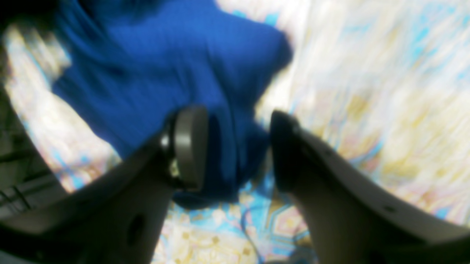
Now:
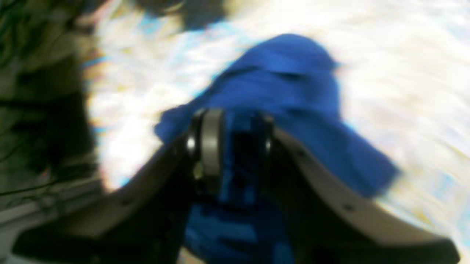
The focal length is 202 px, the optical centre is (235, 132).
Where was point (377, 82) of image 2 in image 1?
out of view
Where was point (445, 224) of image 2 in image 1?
[363, 68]
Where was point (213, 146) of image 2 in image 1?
moved
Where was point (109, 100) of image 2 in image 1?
[24, 92]
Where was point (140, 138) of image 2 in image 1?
[62, 114]
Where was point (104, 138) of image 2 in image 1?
[33, 128]
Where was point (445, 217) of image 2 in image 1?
[359, 62]
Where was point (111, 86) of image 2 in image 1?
[21, 79]
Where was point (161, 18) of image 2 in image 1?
out of view
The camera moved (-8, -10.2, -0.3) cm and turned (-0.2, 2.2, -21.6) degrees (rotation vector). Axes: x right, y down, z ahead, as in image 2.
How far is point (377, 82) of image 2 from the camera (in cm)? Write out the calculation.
In image 1: out of view, so can't triangulate
Depth by eye ≈ 18.9 cm
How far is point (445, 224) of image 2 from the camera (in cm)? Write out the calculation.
In image 1: (363, 68)
Lens distortion: too large to triangulate
Depth by eye ≈ 18.9 cm
